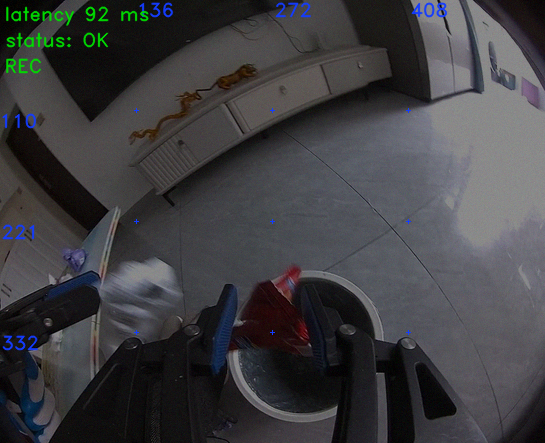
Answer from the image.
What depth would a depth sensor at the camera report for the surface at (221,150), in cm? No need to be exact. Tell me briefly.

It's about 110 centimeters away.

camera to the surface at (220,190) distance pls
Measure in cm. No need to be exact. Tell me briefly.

The depth is 109 centimeters.

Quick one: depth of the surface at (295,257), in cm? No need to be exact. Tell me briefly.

Somewhere near 68 centimeters.

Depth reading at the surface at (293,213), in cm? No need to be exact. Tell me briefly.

Estimated at 79 centimeters.

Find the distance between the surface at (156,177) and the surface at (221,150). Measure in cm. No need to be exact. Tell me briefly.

Looks like 42 centimeters.

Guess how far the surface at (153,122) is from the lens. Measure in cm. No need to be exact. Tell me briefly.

Roughly 104 centimeters from the viewpoint.

